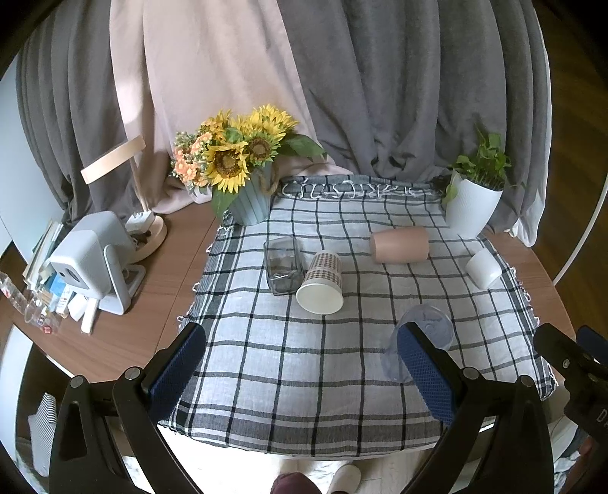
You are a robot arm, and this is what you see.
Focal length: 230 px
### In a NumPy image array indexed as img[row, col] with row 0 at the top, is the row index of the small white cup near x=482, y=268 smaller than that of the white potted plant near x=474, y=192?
no

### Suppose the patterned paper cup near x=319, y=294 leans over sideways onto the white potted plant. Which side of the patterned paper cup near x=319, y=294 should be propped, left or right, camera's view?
right

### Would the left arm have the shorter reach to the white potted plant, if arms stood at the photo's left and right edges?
no

